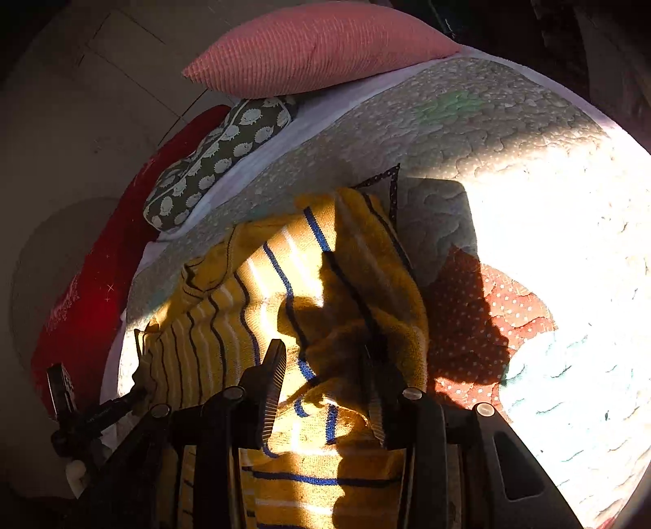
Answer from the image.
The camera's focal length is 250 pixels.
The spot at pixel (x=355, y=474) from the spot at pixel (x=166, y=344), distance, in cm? about 25.9 cm
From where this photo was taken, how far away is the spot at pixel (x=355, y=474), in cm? about 10.5 cm
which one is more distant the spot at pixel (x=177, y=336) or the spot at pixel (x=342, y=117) the spot at pixel (x=342, y=117)
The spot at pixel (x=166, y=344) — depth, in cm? about 25.7 cm
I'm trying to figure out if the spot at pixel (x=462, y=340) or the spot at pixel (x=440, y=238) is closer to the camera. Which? the spot at pixel (x=462, y=340)
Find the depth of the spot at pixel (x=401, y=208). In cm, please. about 16.8 cm
